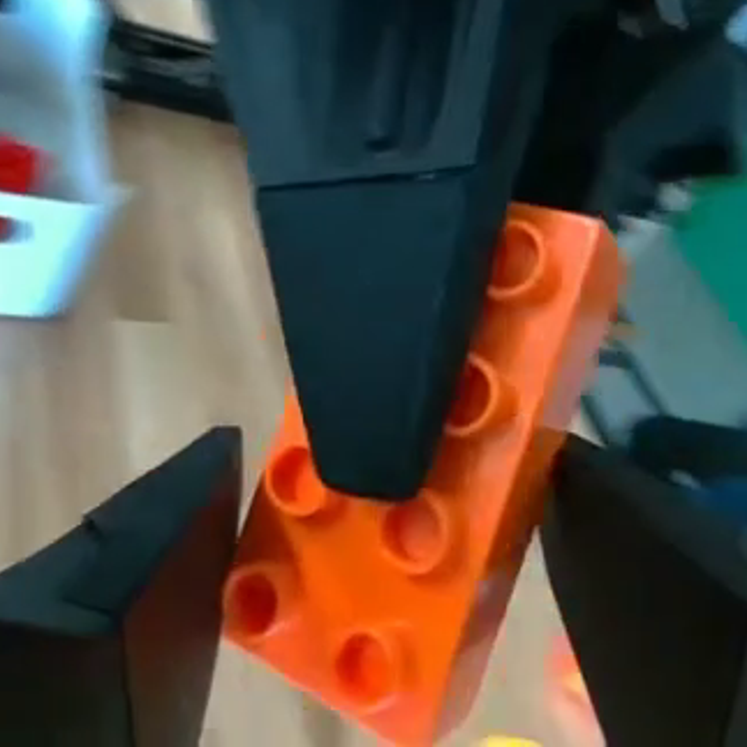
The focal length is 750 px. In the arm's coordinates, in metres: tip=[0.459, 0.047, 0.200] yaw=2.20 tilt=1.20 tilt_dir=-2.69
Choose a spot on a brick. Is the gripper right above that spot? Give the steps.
Brick: pixel (419, 542)
Going straight down, the gripper lands at: (396, 468)
Offset right in the image ≈ -0.004 m
Offset up in the image ≈ -0.019 m
Image right, in the arm's axes = (cos(yaw), sin(yaw)) = (cos(2.20), sin(2.20)) = (-0.589, 0.808)
Image up, in the arm's axes = (-sin(yaw), cos(yaw)) = (-0.808, -0.589)
Move = offset right × image right + offset up × image up = -0.004 × (-0.589, 0.808) + (-0.019) × (-0.808, -0.589) = (0.018, 0.008) m
Goal = tip + move = (0.459, 0.047) + (0.018, 0.008) = (0.477, 0.055) m
Distance to move = √(0.018² + 0.008²) = 0.01970 m
Lined up (within 0.02 m)? 0.01970 < 0.02, so yes
